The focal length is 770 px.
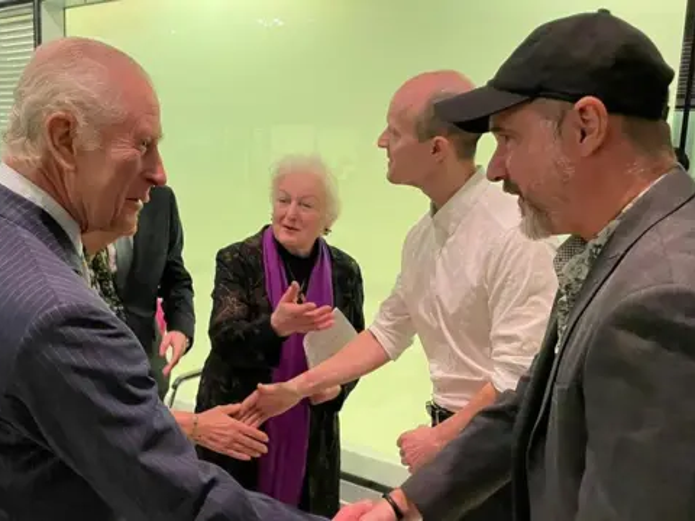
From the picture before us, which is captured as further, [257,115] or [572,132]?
[257,115]

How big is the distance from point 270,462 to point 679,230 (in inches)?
64.6

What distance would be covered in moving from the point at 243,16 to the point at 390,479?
2.83 meters

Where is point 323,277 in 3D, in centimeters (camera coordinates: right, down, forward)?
(-7, 5, 235)

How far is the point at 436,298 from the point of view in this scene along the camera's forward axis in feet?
6.18

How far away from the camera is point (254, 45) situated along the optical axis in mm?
4600

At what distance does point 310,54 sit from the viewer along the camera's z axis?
448 centimetres

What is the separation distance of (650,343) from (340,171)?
11.8ft

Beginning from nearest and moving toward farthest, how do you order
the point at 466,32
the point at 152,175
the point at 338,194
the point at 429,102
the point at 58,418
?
1. the point at 58,418
2. the point at 152,175
3. the point at 429,102
4. the point at 338,194
5. the point at 466,32

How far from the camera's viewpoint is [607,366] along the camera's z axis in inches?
35.5

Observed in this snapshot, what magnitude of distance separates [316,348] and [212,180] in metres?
2.81

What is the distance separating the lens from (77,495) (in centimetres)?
103

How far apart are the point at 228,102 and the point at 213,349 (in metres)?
2.78

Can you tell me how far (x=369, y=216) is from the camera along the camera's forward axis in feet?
14.8

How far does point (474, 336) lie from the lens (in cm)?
182

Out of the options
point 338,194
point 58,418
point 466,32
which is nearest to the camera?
point 58,418

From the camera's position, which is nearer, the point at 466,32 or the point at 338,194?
the point at 338,194

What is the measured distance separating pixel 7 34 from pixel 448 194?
10.2ft

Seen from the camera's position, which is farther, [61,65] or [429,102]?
[429,102]

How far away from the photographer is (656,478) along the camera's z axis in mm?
877

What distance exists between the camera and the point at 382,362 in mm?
2156

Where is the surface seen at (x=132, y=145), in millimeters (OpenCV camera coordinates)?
(-312, -167, 1097)

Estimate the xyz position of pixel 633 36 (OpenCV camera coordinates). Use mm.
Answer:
(378, -297, 1042)
